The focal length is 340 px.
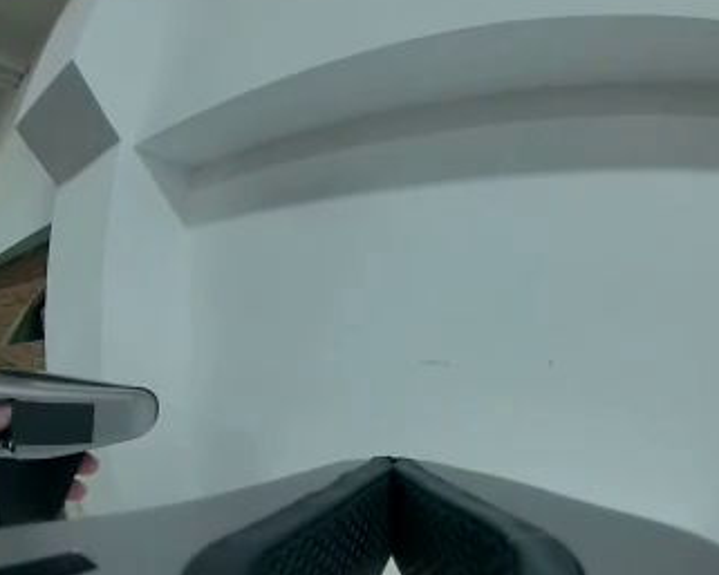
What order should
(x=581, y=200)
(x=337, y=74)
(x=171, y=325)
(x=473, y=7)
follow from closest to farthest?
(x=473, y=7) < (x=581, y=200) < (x=337, y=74) < (x=171, y=325)

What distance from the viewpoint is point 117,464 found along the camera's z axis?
1.868 ft

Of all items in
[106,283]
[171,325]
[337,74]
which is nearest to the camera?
[337,74]

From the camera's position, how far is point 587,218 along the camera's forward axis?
1.344 ft

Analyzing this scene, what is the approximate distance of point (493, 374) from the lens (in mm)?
453

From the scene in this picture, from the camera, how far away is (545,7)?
0.993ft

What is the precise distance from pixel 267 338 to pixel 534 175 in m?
0.54

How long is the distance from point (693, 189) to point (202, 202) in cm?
93.1

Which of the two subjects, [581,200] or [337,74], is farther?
[337,74]

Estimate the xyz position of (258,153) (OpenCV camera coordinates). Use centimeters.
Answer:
(-21.5, -28.1, 68.1)

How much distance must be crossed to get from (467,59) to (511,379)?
46.2 cm

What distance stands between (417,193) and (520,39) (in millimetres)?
270

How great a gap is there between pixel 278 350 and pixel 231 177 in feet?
1.27

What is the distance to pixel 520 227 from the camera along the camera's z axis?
45.2 centimetres

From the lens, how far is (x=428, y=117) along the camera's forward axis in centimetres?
52.6

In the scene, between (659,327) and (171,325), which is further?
(171,325)

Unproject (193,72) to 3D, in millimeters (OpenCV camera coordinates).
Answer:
(-322, -402, 557)

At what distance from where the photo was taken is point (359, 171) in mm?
574

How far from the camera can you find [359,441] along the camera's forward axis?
536 mm

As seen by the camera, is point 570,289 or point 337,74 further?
point 337,74

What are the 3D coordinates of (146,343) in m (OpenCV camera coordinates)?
(-0.451, 0.116, 0.664)

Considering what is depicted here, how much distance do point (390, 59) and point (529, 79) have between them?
8.49 inches

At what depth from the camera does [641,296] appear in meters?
0.37
